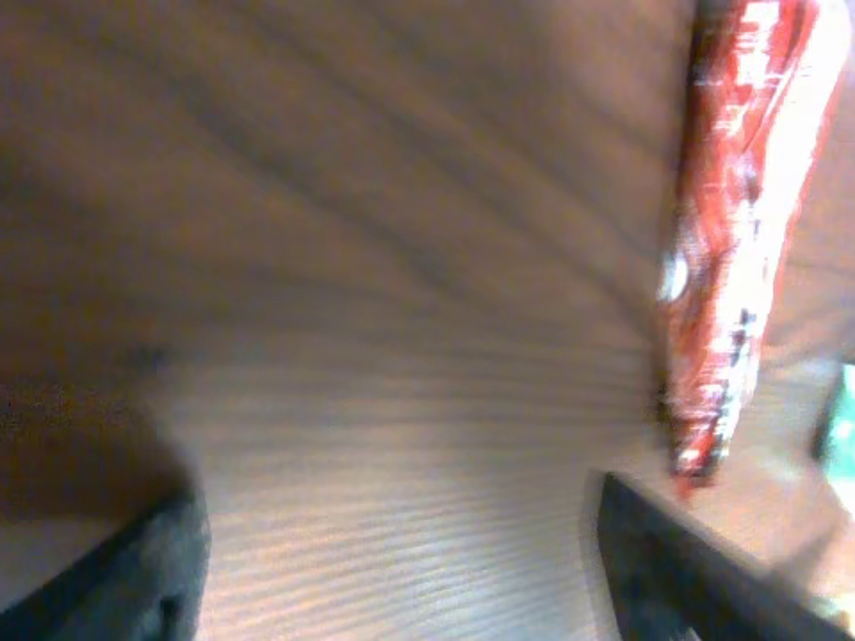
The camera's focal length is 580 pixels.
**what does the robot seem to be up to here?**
probably picking up packaged items from a table

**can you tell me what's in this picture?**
a blurry close-up of a dark wood-grain surface with a shiny red and white wrapper-like item on the right, part of a green and white thing at the edge, and dark gripper tips at the bottom.

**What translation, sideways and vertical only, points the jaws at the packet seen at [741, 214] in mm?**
108 millimetres to the right and 28 millimetres up.

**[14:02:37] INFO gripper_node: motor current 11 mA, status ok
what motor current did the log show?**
the log showed a motor current of 11 mA.

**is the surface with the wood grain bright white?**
no, it's dark brown

